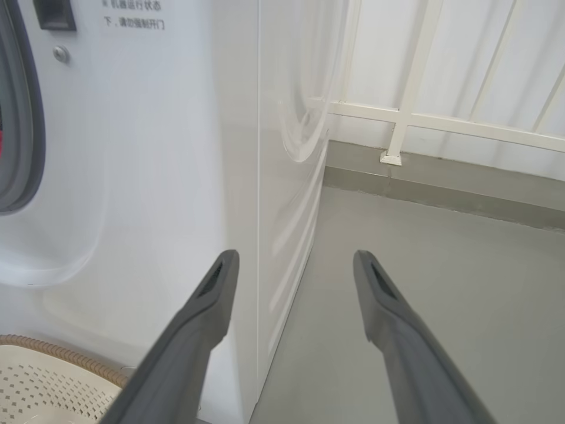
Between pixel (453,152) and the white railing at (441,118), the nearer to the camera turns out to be the white railing at (441,118).
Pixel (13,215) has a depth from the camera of 26.4 centimetres.
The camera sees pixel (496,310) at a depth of 59.9 centimetres.
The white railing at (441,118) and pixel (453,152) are 21.6 centimetres apart.
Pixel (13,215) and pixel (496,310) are 82.2 centimetres apart.
